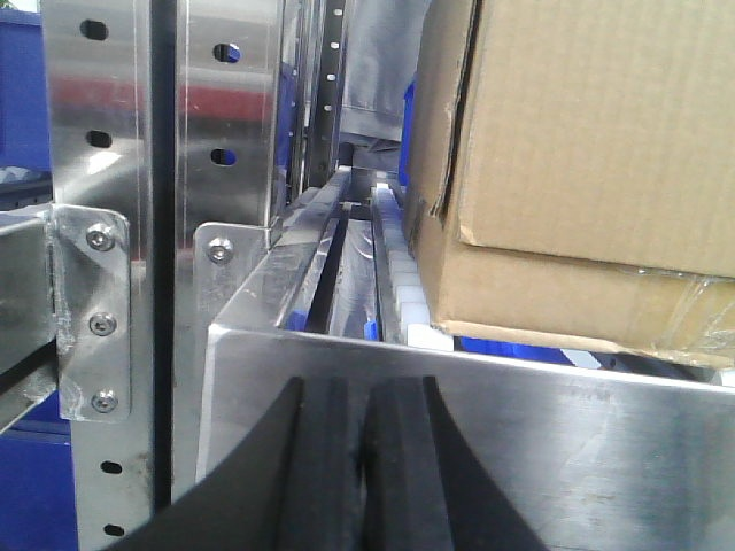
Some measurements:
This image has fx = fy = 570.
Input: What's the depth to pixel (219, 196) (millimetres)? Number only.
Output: 286
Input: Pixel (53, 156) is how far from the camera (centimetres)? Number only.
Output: 27.8
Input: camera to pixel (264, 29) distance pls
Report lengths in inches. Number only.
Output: 10.1
